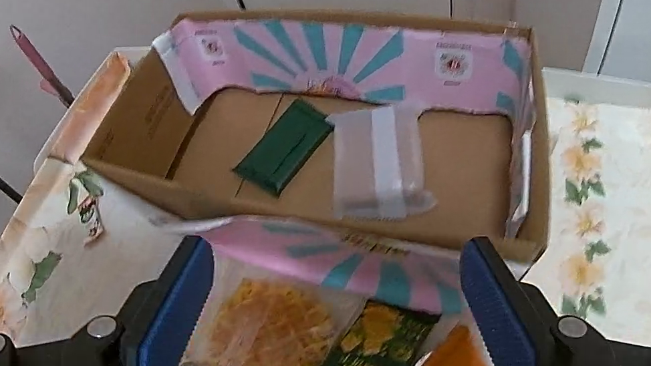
Trimming one side off the image so that the cardboard box located at (x=133, y=180) stays in, which side goes, the right or left? Right.
Dragging both straight at the camera, does the dark green packet located at (x=283, y=147) reach it after the yellow noodle packet located at (x=267, y=340)? Yes.
